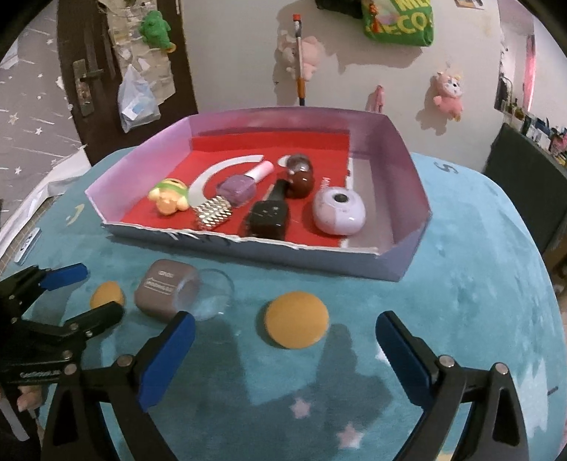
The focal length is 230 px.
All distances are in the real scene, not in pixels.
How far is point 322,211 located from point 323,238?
0.023 m

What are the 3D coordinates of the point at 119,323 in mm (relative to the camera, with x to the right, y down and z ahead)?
(-139, 74, 142)

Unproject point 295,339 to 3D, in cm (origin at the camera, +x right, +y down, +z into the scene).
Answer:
(0.7, 6.1, 11.7)

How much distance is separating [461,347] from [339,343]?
93 mm

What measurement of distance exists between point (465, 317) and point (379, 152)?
9.56 inches

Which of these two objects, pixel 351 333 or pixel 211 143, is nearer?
pixel 351 333

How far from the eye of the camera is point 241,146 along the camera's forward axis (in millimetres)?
332

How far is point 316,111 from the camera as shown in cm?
28.3

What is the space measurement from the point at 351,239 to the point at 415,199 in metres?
0.069

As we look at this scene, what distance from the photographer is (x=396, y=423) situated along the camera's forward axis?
0.082 meters

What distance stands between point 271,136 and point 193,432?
0.345 meters

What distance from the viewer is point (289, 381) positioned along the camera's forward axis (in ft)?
0.367

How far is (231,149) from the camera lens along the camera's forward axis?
33.8 cm

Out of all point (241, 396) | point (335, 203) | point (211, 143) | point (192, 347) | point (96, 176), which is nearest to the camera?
point (241, 396)

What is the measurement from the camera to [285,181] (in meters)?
0.231

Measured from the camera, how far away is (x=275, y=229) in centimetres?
18.1

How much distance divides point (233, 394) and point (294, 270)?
100 millimetres

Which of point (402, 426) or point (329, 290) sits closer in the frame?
point (402, 426)

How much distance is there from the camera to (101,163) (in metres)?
0.474

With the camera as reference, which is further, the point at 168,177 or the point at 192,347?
the point at 168,177

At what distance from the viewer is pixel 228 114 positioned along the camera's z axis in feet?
1.032

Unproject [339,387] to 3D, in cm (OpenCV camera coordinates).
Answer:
(3.3, 9.1, 10.6)

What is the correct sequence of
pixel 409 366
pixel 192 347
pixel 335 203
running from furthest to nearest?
pixel 335 203 → pixel 192 347 → pixel 409 366
